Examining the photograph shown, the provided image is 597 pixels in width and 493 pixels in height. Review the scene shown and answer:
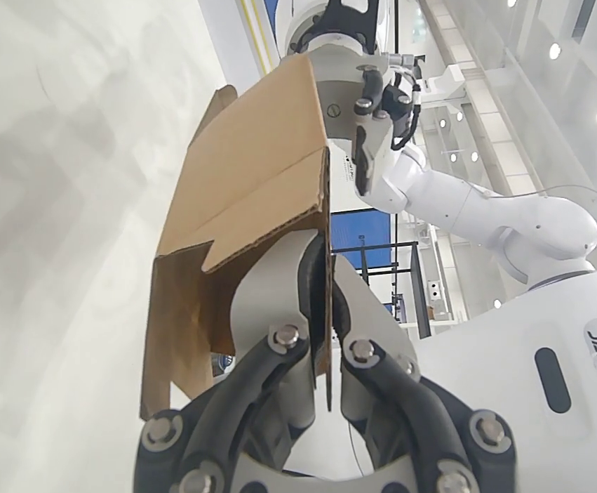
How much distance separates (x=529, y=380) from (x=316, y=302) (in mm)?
363

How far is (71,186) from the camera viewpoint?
249mm

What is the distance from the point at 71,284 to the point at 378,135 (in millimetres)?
226

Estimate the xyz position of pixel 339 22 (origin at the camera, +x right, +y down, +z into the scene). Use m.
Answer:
(0.029, -0.156, 0.235)

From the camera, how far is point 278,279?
10.5cm

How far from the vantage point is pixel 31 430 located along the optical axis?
195 millimetres

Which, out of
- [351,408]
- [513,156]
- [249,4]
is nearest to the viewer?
[351,408]

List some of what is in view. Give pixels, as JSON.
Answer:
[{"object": "carton", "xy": [251, 166]}]

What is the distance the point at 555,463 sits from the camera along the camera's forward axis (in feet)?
0.970

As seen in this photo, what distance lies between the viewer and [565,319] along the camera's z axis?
1.125 feet

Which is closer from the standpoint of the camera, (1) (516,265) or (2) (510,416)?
(2) (510,416)

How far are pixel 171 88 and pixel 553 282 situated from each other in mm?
533

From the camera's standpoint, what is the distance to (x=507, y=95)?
5163 mm

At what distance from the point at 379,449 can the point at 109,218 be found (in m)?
0.278

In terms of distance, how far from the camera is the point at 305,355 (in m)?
0.087

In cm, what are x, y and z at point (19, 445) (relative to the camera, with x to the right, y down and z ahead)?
(-15.8, 11.2, 18.7)

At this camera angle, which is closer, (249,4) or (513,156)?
(249,4)

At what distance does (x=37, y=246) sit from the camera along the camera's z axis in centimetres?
21.8
